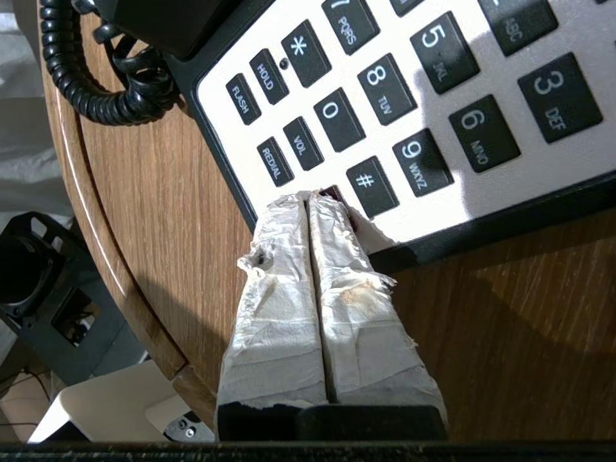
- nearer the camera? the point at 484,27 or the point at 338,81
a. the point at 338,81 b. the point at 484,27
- b. the point at 484,27
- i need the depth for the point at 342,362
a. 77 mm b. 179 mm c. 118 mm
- a. 77 mm
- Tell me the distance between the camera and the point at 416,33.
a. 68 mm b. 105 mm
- b. 105 mm
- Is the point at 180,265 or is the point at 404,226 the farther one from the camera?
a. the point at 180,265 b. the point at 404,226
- a. the point at 180,265
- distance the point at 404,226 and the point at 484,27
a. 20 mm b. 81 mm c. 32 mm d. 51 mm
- d. 51 mm
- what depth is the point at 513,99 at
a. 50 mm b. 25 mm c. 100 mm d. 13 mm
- c. 100 mm
